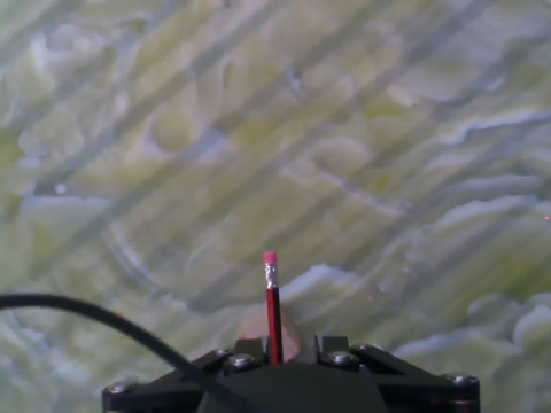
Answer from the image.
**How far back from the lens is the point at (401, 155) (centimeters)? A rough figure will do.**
34

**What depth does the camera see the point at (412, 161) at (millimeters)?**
337

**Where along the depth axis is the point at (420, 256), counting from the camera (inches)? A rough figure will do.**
13

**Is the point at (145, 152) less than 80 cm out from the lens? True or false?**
true

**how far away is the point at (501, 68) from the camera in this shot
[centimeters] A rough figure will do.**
33

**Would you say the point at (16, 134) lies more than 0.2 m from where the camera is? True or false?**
true

